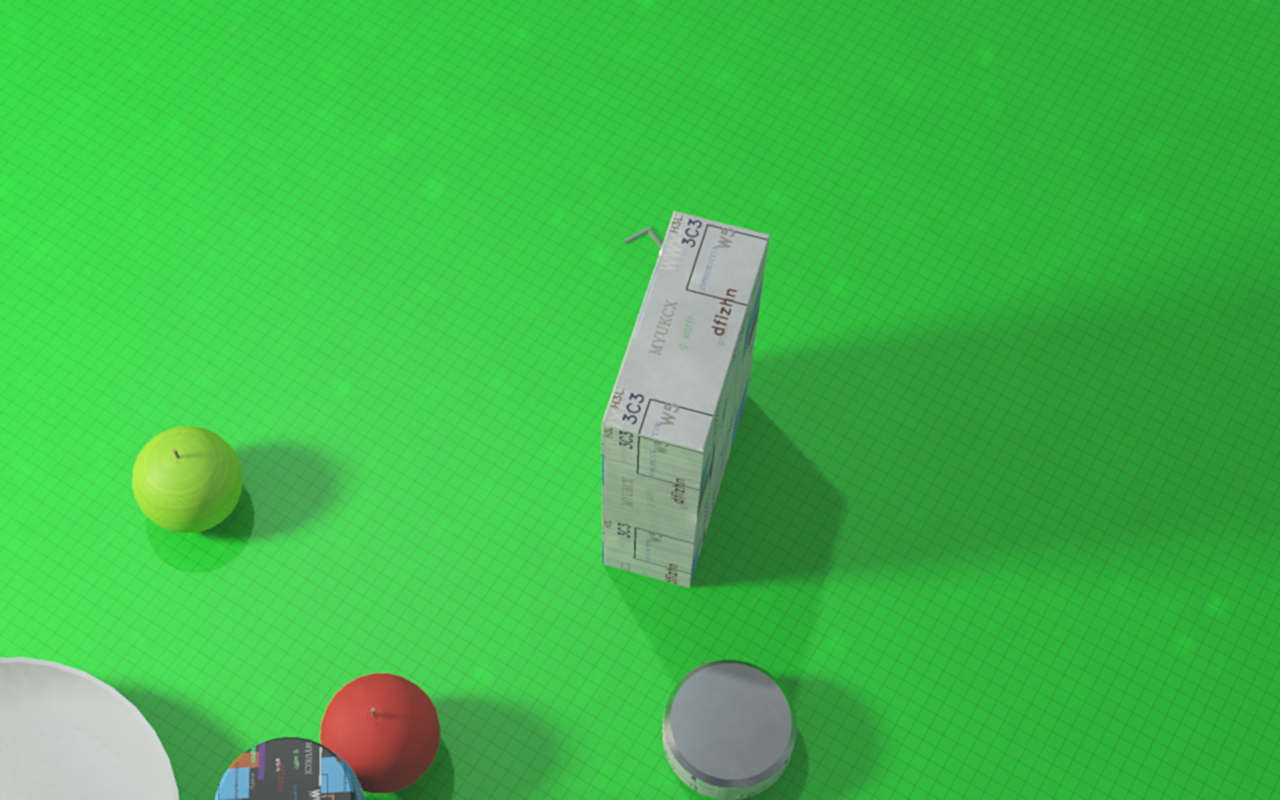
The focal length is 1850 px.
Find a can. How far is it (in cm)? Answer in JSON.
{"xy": [729, 729], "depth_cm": 117.3}
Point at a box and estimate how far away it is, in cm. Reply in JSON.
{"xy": [680, 397], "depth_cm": 109.1}
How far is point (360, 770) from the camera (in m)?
1.136
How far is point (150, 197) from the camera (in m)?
1.401
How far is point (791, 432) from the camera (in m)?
1.314
